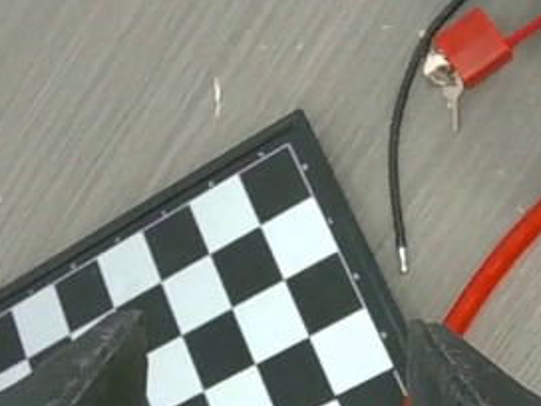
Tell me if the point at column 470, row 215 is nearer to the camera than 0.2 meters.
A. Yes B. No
B. No
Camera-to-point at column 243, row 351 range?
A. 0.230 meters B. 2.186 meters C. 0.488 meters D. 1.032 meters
C. 0.488 meters
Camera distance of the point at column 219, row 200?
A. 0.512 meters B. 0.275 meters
A. 0.512 meters
